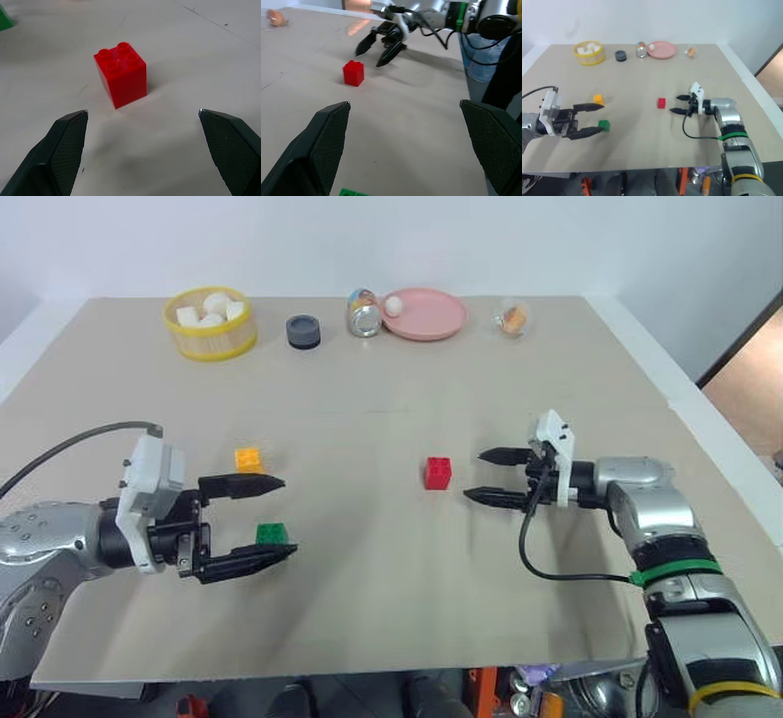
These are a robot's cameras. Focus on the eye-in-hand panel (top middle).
Depth to the red cube at (353, 72), please. Answer in centimeters. Answer in JSON. Answer: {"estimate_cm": 30.5}
How broad is the red cube at (353, 72)? Answer in centimeters. Answer in JSON. Answer: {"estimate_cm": 4.0}
